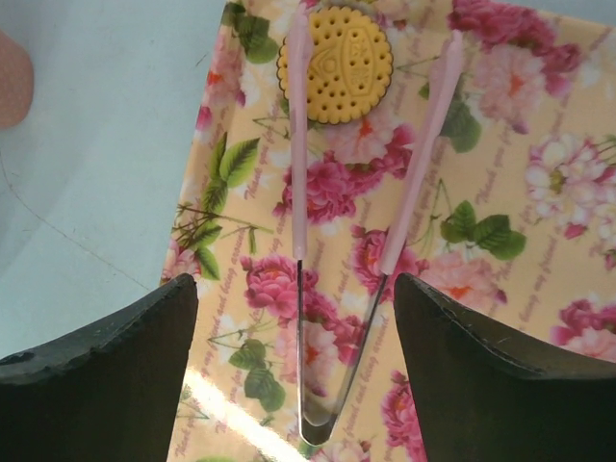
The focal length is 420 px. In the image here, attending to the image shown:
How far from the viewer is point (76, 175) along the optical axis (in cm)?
19.9

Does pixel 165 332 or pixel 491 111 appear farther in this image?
pixel 491 111

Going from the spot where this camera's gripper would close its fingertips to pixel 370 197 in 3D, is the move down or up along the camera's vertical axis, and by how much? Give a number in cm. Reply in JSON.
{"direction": "up", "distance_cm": 3.3}

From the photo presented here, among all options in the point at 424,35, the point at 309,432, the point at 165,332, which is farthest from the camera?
the point at 309,432

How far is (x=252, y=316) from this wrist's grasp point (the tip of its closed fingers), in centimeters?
5.6

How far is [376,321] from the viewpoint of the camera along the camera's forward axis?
0.19m

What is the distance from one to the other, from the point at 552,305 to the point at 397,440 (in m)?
0.09

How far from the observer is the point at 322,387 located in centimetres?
19.7

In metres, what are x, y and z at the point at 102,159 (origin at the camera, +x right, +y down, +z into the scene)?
(-0.100, -0.035, 0.198)

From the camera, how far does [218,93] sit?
17.9cm

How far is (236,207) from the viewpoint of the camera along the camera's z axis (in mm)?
193

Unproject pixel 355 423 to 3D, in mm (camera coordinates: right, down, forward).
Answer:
(22, 92, 198)

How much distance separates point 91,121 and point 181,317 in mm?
123

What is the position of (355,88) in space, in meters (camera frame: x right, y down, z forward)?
(0.020, -0.062, 0.180)

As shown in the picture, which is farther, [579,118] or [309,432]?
[309,432]

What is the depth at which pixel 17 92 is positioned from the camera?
18.6 cm

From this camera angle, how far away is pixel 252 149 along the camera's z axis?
0.19 m

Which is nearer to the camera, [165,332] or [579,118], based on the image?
[165,332]

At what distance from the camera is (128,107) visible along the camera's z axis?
19.4 centimetres

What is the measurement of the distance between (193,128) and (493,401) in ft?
0.55

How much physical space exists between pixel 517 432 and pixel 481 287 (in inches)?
5.08

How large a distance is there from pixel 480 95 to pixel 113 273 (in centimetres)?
19.1

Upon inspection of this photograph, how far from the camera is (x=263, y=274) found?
0.19 metres

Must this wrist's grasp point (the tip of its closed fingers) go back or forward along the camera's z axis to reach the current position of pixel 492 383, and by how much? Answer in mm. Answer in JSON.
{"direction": "back", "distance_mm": 75}

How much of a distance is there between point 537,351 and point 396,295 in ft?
0.21

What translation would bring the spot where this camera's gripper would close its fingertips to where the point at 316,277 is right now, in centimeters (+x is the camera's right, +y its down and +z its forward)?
(0.9, 0.3, 4.3)

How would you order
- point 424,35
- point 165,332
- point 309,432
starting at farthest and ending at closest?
1. point 309,432
2. point 424,35
3. point 165,332
